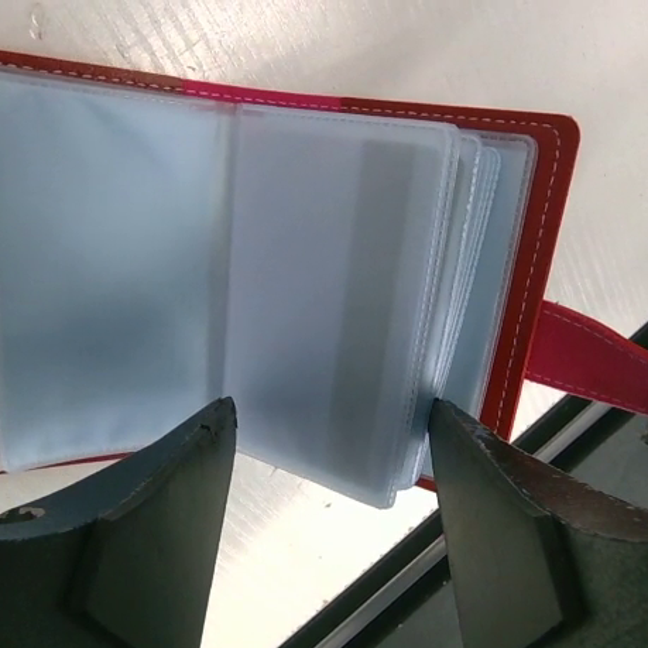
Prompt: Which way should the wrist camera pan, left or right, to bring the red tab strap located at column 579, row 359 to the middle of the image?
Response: right

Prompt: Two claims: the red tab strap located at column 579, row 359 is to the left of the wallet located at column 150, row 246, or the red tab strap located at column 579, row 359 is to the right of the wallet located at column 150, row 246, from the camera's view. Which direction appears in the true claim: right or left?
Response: right

